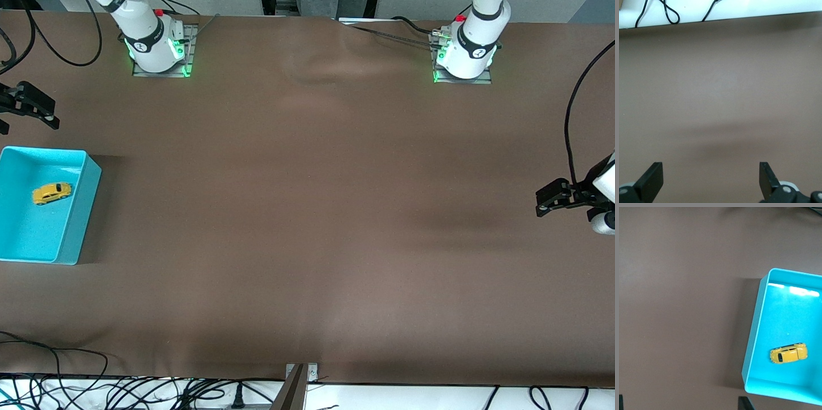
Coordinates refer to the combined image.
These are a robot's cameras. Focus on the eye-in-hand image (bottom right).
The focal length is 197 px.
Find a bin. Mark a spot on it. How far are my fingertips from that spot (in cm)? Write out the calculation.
Where the fingertips would meet: pixel (682, 400), depth ≈ 16.4 cm
Bin: pixel (753, 343), depth ≈ 49.7 cm
Ahead = object depth - fingertip depth = 49.7 - 16.4 = 33.3 cm
Right of the fingertips ≈ 15.9 cm
Down from the fingertips ≈ -2.3 cm
Straight-line distance = √(ahead² + right² + down²) = √(33.3² + 15.9² + (-2.3)²) = 37.0 cm
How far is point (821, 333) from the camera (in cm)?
57.9
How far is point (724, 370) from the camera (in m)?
0.606
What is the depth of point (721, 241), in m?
0.564
